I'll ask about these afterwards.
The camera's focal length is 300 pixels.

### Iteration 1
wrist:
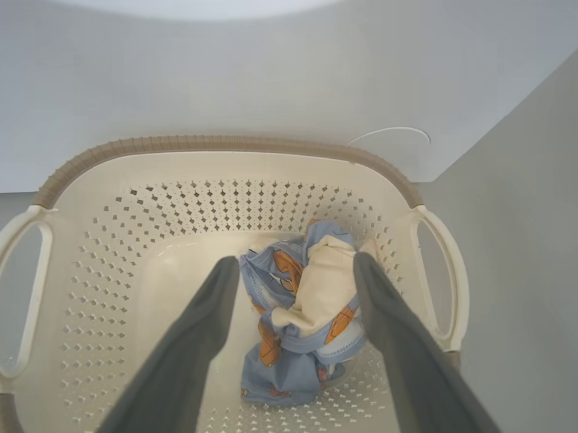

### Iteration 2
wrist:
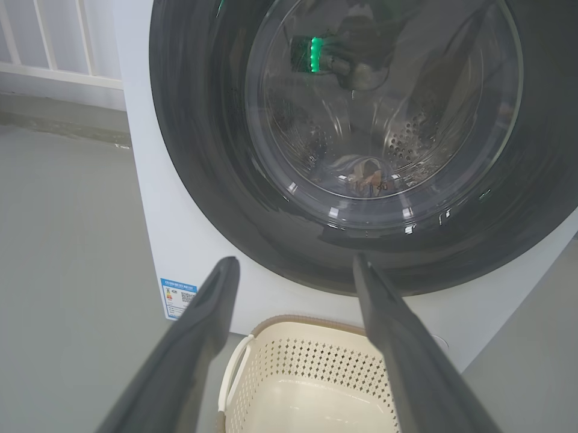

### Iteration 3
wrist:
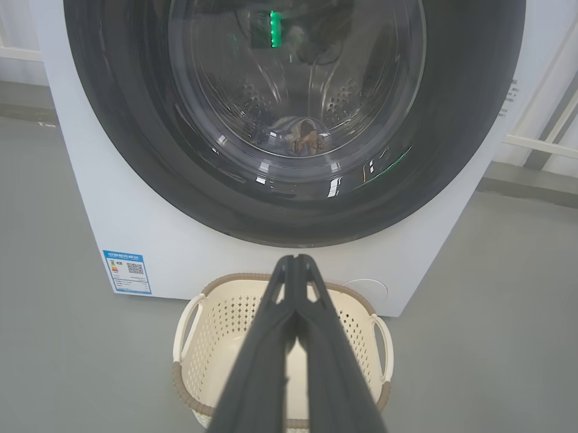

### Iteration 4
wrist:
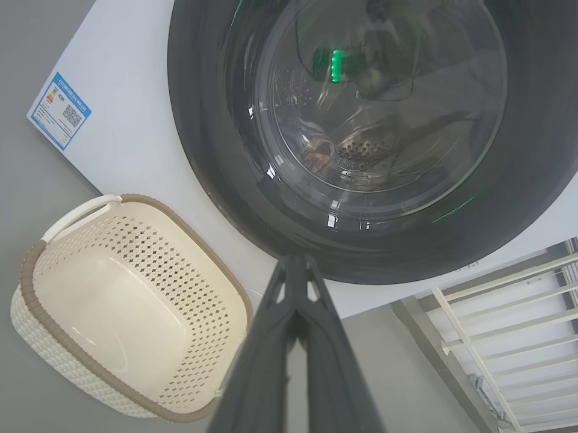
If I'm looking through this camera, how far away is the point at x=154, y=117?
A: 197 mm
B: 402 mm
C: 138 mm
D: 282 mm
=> B
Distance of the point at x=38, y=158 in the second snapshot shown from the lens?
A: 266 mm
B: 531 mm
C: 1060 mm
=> C
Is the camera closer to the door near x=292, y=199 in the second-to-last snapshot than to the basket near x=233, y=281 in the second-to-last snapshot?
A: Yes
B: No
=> A
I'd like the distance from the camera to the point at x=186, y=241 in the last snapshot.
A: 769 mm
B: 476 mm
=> B
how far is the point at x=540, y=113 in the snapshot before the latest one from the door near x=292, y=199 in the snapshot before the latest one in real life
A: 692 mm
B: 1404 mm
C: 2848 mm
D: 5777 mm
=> B
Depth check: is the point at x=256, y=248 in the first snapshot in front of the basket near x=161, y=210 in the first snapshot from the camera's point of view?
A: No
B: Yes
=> A
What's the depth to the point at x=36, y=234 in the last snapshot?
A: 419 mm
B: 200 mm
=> A
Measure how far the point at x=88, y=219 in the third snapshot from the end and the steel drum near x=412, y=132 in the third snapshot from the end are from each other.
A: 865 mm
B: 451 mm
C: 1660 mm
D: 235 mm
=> A
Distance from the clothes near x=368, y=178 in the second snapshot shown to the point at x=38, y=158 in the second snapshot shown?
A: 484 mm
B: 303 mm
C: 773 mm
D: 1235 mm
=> D
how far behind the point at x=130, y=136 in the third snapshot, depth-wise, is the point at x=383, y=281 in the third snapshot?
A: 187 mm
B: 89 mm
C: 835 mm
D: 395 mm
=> A
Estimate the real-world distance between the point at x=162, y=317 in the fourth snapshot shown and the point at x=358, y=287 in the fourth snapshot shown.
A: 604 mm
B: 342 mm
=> B
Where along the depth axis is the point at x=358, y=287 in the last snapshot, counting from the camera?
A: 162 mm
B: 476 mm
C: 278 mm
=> B
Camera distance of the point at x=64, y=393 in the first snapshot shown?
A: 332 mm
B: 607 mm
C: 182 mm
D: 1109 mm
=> C
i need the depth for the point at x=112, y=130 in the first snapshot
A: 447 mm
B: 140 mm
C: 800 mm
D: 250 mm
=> D
